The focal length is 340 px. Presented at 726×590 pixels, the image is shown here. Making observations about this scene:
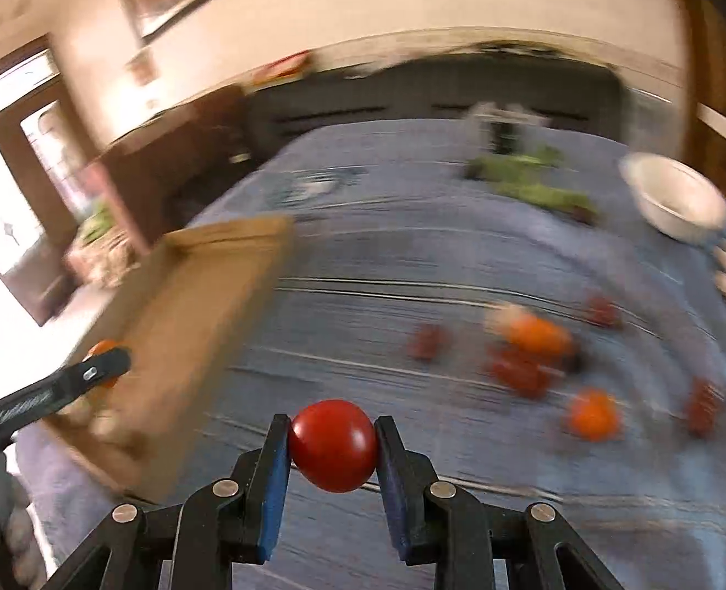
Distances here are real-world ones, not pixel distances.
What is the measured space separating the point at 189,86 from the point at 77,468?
95.70 inches

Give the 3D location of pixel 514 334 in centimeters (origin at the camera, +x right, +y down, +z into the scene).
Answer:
(10.1, 2.4, 20.8)

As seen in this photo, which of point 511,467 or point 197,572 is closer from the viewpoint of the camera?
point 197,572

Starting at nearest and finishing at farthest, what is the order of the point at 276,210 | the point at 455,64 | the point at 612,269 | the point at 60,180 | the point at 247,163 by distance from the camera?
1. the point at 612,269
2. the point at 276,210
3. the point at 455,64
4. the point at 247,163
5. the point at 60,180

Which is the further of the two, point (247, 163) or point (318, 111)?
point (247, 163)

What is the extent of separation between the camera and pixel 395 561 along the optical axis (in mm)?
134

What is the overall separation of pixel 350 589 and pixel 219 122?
1899 mm

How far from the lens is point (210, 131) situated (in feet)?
4.846

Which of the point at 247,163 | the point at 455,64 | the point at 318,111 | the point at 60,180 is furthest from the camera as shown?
the point at 60,180

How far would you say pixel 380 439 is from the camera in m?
0.098

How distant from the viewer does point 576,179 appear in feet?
1.253

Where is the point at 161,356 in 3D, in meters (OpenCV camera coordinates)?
(-0.190, 0.054, 0.276)

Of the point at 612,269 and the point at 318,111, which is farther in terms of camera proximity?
the point at 318,111

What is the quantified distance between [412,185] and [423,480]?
0.391 meters

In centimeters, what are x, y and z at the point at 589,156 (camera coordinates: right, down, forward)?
(37.2, -23.6, 42.8)

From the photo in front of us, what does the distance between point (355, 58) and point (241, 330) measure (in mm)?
1607

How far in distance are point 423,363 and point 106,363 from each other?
0.207m

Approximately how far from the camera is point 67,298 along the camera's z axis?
2233mm

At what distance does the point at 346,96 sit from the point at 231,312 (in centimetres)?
136.6

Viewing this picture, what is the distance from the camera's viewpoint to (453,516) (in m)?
0.060

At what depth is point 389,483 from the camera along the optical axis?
8.2cm

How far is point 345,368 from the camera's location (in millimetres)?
235

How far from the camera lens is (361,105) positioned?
1283 mm
